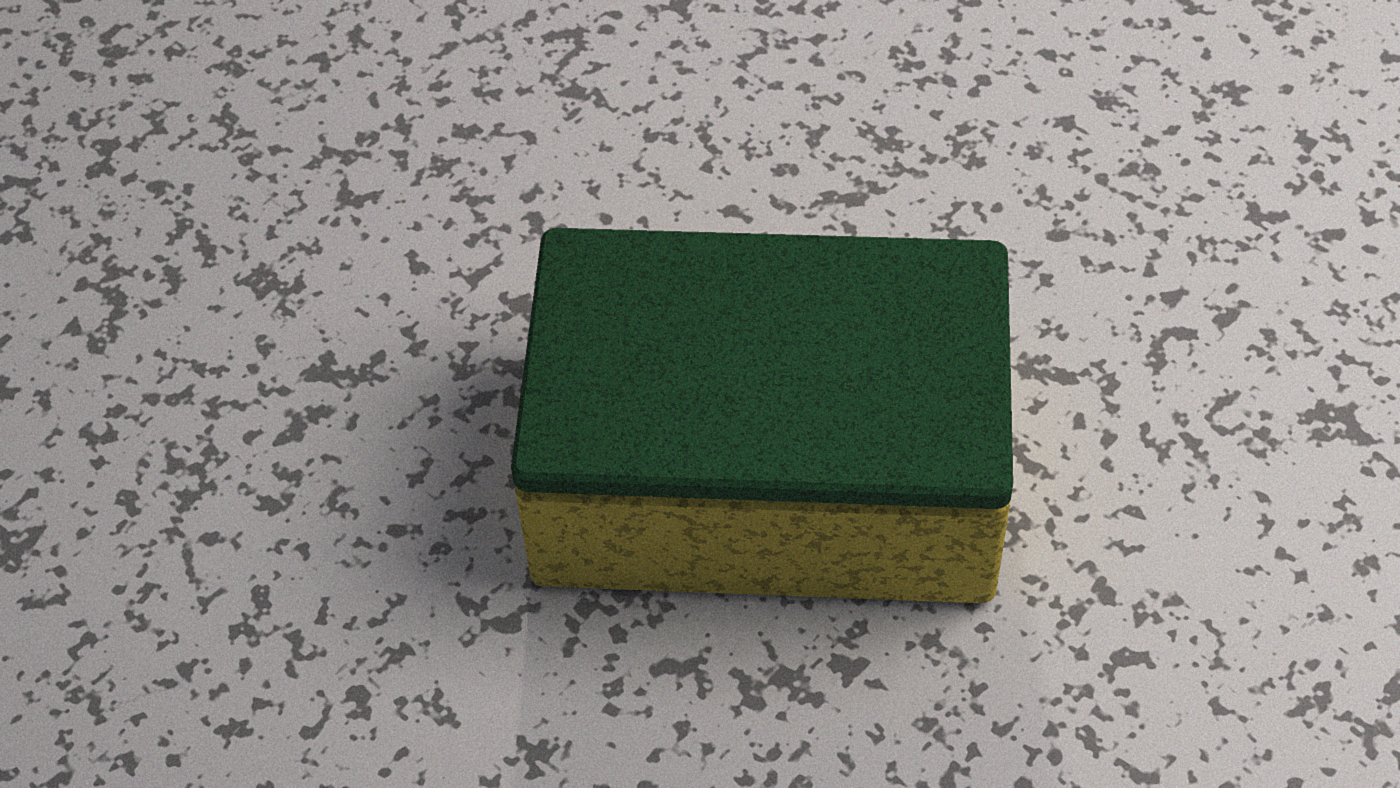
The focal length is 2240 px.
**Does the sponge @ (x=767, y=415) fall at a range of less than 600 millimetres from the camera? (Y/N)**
Y

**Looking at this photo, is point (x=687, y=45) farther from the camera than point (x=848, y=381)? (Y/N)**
Y

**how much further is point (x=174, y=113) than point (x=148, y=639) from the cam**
77 millimetres

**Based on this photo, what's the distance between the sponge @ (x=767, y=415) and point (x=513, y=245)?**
98 millimetres

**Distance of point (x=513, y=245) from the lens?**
474 millimetres

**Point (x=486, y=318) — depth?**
463 millimetres

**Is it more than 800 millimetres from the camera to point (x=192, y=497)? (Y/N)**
N

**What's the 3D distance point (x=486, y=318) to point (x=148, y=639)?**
96 millimetres

